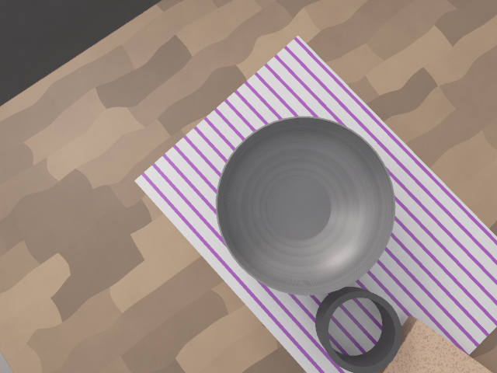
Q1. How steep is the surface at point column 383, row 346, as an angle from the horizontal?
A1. 90°

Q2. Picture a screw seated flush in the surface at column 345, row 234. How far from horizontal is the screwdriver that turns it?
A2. 60°

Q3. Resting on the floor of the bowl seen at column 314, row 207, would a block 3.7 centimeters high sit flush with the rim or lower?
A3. Yes

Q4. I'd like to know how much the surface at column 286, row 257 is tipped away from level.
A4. 30°

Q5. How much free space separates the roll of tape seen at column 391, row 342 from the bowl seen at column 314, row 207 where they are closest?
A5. 1.3 centimeters

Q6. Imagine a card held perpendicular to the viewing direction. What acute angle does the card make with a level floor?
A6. 7°

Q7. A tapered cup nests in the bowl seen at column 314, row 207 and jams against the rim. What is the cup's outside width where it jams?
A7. 20.0 centimeters

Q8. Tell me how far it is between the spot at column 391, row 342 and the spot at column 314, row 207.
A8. 18.1 centimeters

